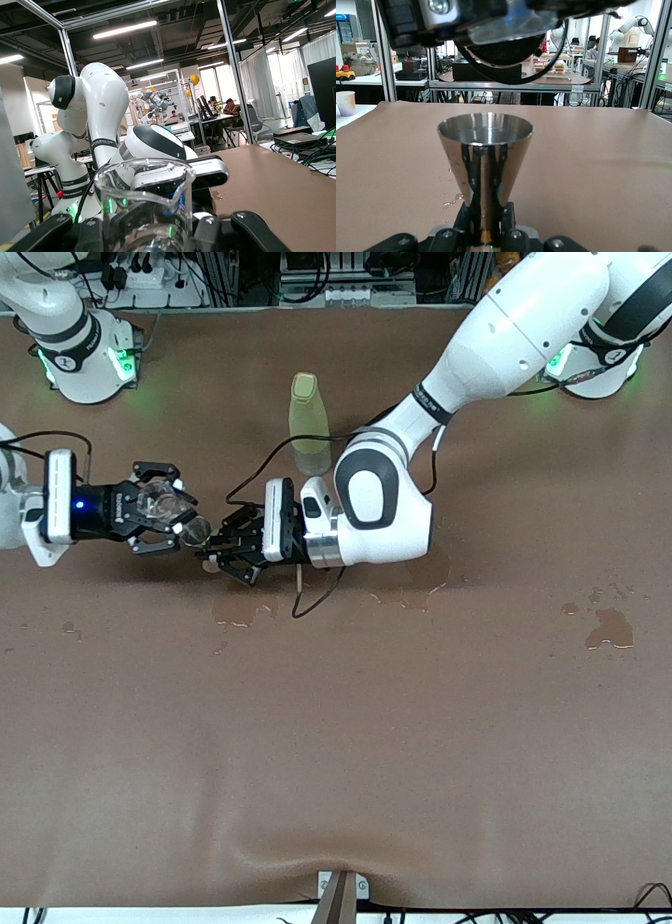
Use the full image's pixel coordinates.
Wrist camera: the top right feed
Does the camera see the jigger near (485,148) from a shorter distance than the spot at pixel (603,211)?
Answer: Yes
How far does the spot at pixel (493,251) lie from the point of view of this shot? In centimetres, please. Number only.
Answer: 12.8
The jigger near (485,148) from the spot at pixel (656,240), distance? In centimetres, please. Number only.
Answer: 41.4
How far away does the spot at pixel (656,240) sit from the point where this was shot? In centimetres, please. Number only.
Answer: 38.3
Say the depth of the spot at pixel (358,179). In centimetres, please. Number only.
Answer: 52.5
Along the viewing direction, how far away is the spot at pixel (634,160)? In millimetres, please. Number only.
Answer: 637
